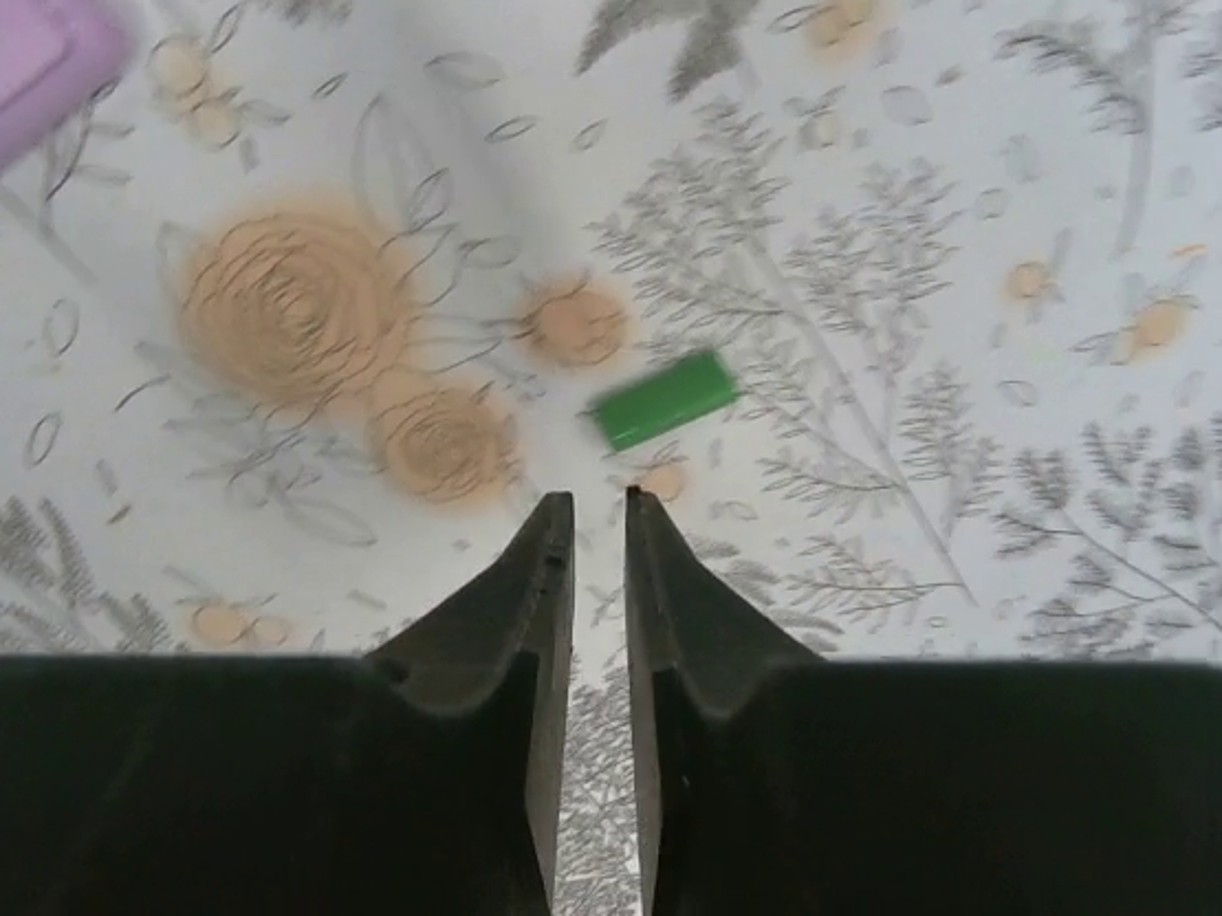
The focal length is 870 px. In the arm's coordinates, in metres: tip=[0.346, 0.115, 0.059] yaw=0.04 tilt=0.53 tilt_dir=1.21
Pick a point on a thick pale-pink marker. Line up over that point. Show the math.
Thick pale-pink marker: at (14, 45)
Where the gripper would land: (557, 408)
Gap right in the image: about -0.084 m
Gap up in the image: about 0.074 m
Image right, in the arm's axes = (cos(yaw), sin(yaw)) = (cos(0.04), sin(0.04)) = (0.999, 0.040)
Image up, in the arm's axes = (-sin(yaw), cos(yaw)) = (-0.040, 0.999)
Move = gap right * image right + gap up * image up = -0.084 * (0.999, 0.040) + 0.074 * (-0.040, 0.999) = (-0.087, 0.071) m
Goal = tip + move = (0.346, 0.115) + (-0.087, 0.071) = (0.259, 0.186) m
Length of the move = sqrt((-0.087)^2 + 0.071^2) = 0.112 m
Already lined up (within 0.02 m)? 0.112 >= 0.02, so no
